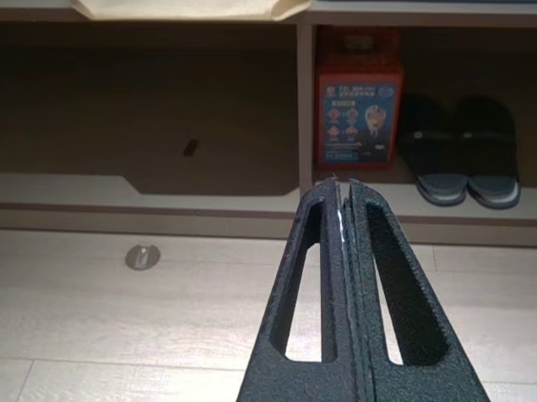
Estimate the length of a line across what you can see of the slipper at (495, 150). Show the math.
Real size ≈ 10.0 cm
Edge pixels: (460, 154), (516, 149)
Size in the image = √((516 - 460)² + (154 - 149)²) = 56 px
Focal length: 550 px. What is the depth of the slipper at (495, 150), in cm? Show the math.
Depth = focal length · real size / size in the image = 550 · 10.0 / 56 = 98.2 cm
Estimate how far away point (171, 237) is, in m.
0.979
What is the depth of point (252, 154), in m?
1.009
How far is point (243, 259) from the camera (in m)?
0.942
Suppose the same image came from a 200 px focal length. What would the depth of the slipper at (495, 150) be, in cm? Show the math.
Depth = focal length · real size / size in the image = 200 · 10.0 / 56 = 35.7 cm
